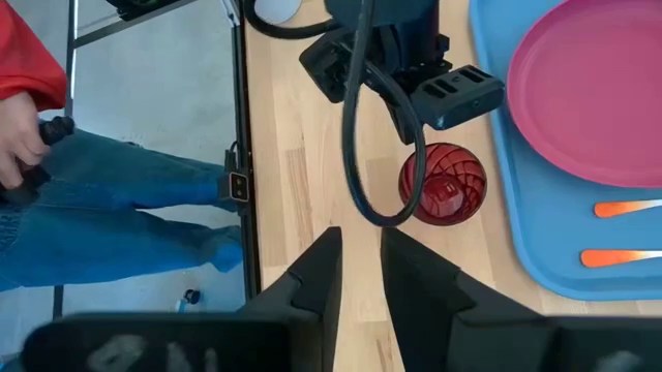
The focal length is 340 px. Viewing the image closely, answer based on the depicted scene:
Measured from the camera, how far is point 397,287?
0.289 ft

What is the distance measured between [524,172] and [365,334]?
0.983 feet

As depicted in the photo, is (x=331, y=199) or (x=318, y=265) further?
(x=331, y=199)

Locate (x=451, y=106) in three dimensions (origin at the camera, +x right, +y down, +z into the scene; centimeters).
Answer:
(8.2, -5.3, 22.2)

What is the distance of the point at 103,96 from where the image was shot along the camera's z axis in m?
1.951

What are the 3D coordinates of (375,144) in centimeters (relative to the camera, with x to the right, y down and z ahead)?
(7.1, -6.4, 49.9)

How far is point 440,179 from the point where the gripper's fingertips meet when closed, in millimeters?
263

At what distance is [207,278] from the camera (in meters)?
1.441

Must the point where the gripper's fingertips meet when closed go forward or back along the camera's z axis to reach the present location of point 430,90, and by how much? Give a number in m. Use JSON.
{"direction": "forward", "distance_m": 0.122}

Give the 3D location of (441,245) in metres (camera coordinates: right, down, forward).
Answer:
(0.150, 0.078, 0.445)

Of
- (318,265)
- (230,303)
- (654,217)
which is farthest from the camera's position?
(230,303)

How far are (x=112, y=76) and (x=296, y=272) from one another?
2365mm

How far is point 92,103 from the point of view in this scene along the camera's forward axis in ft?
6.497

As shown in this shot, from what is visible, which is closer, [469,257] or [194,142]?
[469,257]

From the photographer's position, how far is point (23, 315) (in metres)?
1.742

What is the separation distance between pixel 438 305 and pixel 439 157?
1.003 ft

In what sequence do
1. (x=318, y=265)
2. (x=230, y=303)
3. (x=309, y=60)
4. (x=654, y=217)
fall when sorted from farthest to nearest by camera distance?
1. (x=230, y=303)
2. (x=654, y=217)
3. (x=309, y=60)
4. (x=318, y=265)

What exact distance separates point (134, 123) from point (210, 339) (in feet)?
6.873

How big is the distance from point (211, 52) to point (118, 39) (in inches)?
28.92

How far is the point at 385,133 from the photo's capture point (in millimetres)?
496

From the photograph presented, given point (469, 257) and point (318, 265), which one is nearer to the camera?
point (318, 265)

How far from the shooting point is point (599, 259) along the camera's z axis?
0.380 meters

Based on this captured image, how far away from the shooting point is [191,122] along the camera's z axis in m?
1.680

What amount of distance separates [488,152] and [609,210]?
148mm

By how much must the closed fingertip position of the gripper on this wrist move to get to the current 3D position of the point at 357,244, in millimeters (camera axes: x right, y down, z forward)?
(31, 64, 373)

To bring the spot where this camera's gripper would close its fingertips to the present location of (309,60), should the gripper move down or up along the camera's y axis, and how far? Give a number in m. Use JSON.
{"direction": "up", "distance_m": 0.115}

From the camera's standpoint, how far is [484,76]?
0.765 feet
